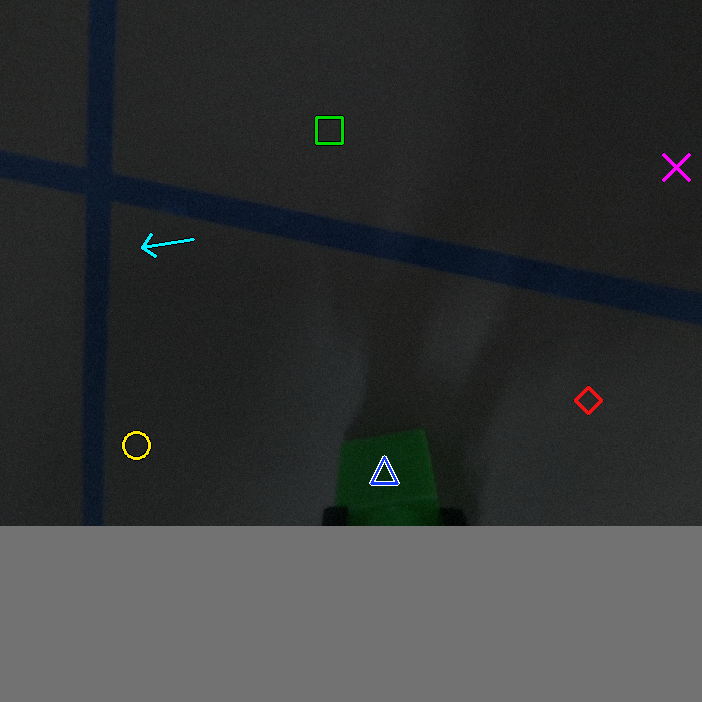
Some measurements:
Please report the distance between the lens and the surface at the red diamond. ~171 millimeters.
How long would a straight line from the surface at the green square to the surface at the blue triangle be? ~110 millimeters.
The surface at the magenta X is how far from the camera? ~148 millimeters.
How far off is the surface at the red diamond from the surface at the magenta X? ~80 millimeters.
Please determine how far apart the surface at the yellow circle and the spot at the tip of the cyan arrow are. ~86 millimeters.
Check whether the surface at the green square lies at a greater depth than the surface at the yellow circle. No.
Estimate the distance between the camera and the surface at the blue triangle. ~162 millimeters.
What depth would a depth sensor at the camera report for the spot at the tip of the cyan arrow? ~185 millimeters.
